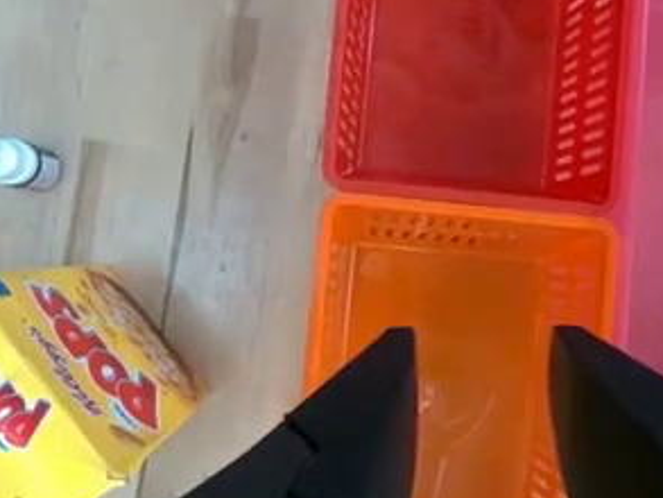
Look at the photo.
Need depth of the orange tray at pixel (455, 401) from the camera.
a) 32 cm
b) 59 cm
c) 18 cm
a)
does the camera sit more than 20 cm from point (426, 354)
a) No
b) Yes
b)
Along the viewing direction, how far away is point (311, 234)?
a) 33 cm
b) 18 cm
a)
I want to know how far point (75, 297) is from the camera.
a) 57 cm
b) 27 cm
b)
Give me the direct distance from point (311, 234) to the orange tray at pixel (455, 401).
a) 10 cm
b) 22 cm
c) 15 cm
a)
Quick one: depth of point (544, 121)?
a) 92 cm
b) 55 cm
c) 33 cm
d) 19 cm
c)
